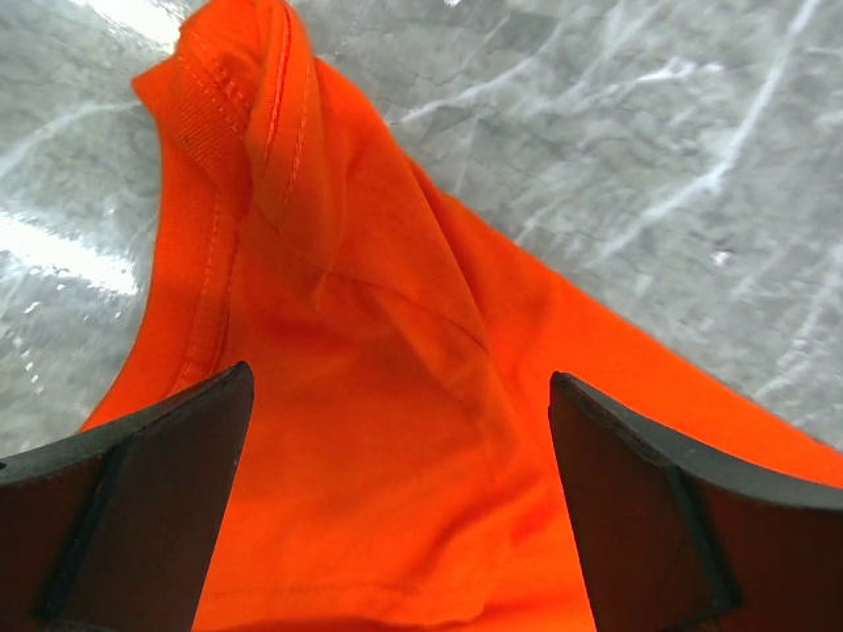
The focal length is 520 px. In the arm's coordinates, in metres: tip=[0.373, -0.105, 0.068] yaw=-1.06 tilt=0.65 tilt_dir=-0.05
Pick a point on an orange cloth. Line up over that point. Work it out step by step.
Orange cloth: at (369, 356)
Going straight down, the gripper lands at: (356, 326)
Offset right in the image ≈ 0.006 m
Offset up in the image ≈ -0.014 m
Image right, in the arm's axes = (cos(yaw), sin(yaw)) = (cos(-1.06), sin(-1.06)) = (0.489, -0.872)
Image up, in the arm's axes = (-sin(yaw), cos(yaw)) = (0.872, 0.489)
Move = offset right × image right + offset up × image up = 0.006 × (0.489, -0.872) + (-0.014) × (0.872, 0.489) = (-0.009, -0.012) m
Target = tip + move = (0.373, -0.105) + (-0.009, -0.012) = (0.364, -0.117) m
Distance to move = √((-0.009)² + (-0.012)²) = 0.015 m
Lined up before the move (within 0.02 m)? 0.015 < 0.02, so yes
